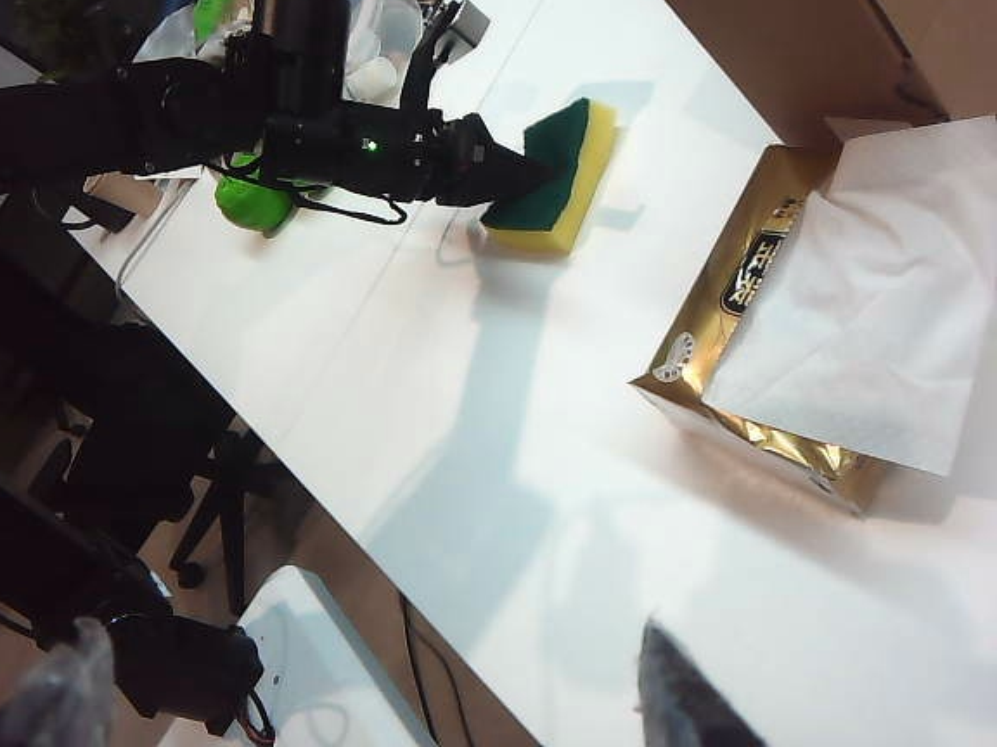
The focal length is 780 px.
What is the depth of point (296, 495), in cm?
201.3
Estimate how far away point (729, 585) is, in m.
0.348
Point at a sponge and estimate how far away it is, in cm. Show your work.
Location: (572, 140)
Edge pixels: (521, 247), (582, 99)
Size in the image = √((582 - 521)² + (247 - 99)²) = 160 px
True size ≈ 10.9 cm
Distance from the camera = focal length · true size / size in the image = 780 · 10.9 / 160 = 53.1 cm
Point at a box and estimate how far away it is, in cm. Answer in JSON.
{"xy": [833, 16], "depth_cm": 27.3}
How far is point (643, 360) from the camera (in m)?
0.438
